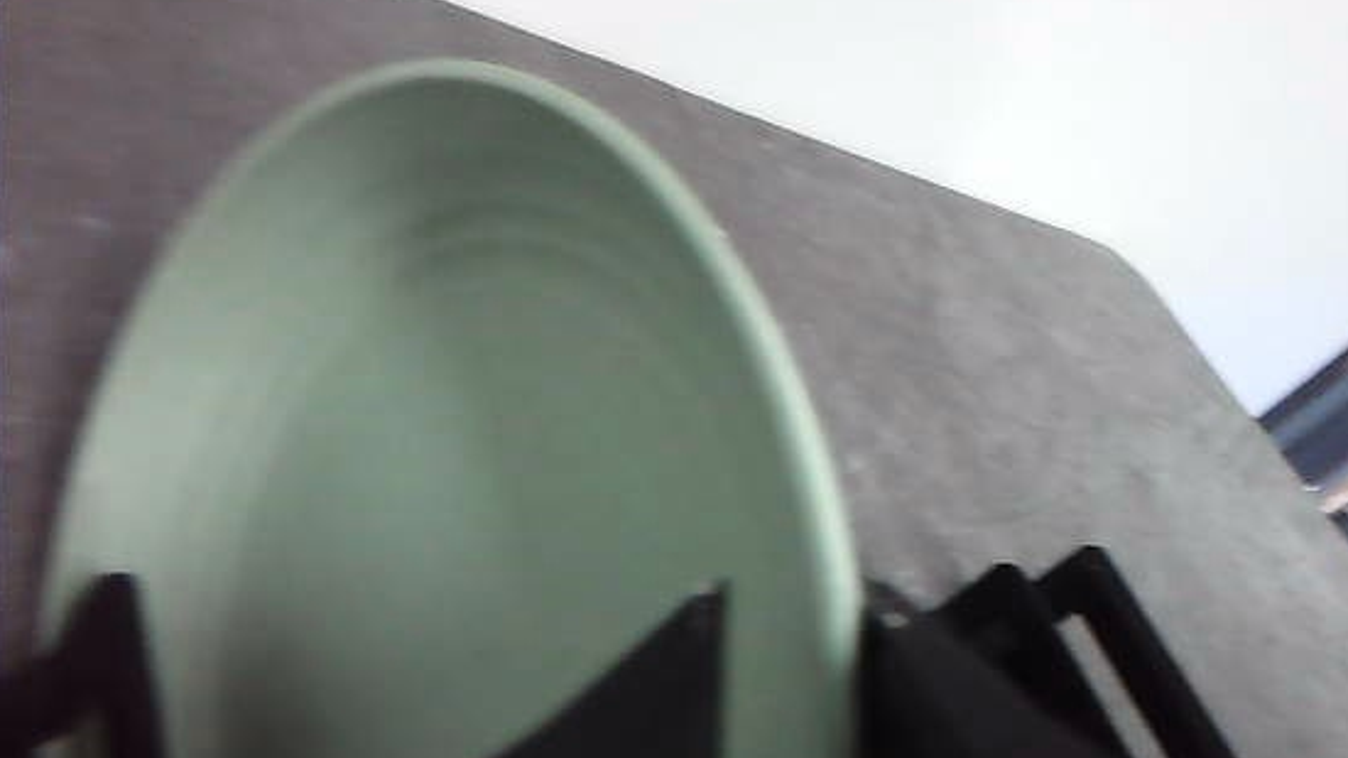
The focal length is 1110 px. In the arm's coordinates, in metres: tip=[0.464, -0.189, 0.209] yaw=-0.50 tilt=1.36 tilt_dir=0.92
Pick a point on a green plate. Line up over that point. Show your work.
Green plate: pixel (452, 401)
Going straight down, the gripper lands at: (795, 621)
Gap right in the picture ≈ -0.041 m
Gap up in the picture ≈ 0.075 m
Picture right, in the arm's axes = (cos(yaw), sin(yaw)) = (cos(-0.50), sin(-0.50)) = (0.878, -0.479)
Picture up, in the arm's axes = (-sin(yaw), cos(yaw)) = (0.479, 0.878)
Move = gap right · picture right + gap up · picture up = -0.041 · (0.878, -0.479) + 0.075 · (0.479, 0.878) = (0.000, 0.085) m
Target = tip + move = (0.464, -0.189) + (0.000, 0.085) = (0.464, -0.104) m
Distance to move = √(0.000² + 0.085²) = 0.085 m
Lined up already (within 0.02 m)? 0.085 ≥ 0.02, so no
